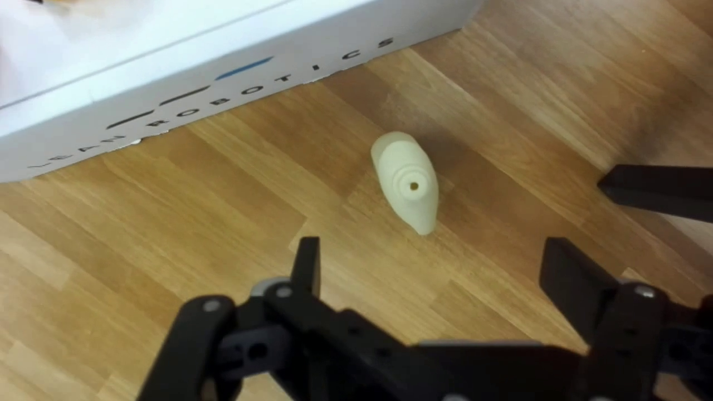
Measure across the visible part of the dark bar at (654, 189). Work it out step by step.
Actual size ~ 2.5 cm
Edges: (654, 211), (656, 166)
Size in the image = sqrt((656 - 654)**2 + (211 - 166)**2) = 45 px
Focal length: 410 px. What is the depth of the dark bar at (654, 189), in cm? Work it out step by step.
Depth = focal length * actual size / size in the image = 410 * 2.5 / 45 = 22.8 cm
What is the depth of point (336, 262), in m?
0.286
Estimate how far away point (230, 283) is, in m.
0.292
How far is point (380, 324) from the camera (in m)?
0.291
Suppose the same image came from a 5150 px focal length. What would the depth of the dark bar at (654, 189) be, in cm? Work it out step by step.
Depth = focal length * actual size / size in the image = 5150 * 2.5 / 45 = 286.1 cm
